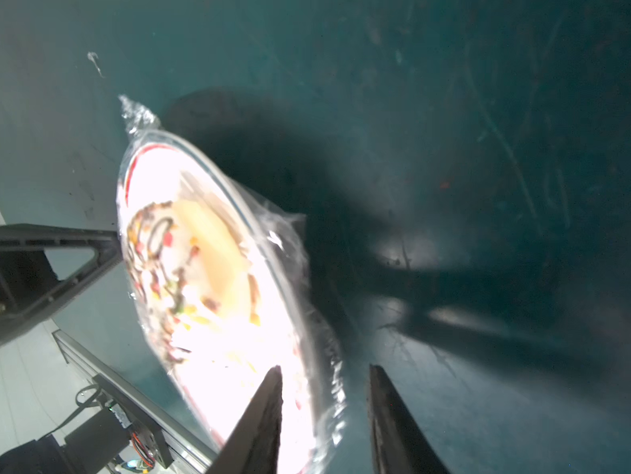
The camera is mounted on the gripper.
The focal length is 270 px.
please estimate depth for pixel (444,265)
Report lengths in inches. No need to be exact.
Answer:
4
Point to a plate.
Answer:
(218,267)
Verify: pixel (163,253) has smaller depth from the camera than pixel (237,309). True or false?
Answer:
false
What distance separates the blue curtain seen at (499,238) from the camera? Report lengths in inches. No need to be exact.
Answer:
blue curtain not found
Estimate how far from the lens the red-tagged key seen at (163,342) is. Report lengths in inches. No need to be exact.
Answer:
not found
